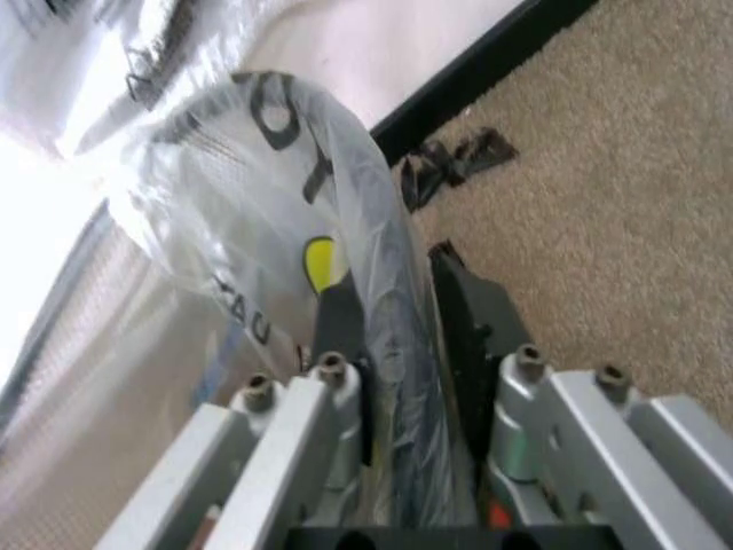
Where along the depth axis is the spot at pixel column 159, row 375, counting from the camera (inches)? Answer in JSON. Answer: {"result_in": 7.3}
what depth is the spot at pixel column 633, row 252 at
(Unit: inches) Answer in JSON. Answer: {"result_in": 11.8}
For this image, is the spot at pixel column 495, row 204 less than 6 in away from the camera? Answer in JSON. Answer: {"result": false}
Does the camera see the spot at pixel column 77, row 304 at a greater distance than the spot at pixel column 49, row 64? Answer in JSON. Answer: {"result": false}
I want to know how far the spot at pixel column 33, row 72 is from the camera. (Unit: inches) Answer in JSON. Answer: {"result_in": 9.9}
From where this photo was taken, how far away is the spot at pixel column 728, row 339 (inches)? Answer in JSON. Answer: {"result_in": 10.2}
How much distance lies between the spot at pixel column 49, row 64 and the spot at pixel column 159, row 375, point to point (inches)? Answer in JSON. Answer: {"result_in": 7.9}
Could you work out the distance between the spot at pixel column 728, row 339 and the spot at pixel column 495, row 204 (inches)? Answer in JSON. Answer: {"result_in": 7.6}
